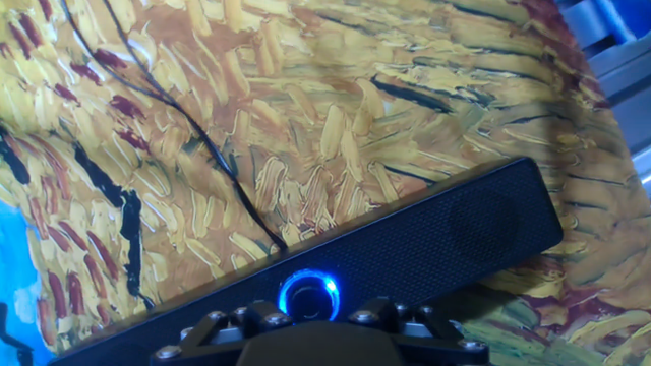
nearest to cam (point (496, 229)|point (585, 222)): Point (496, 229)
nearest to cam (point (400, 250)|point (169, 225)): Point (400, 250)
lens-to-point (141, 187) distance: 326 mm
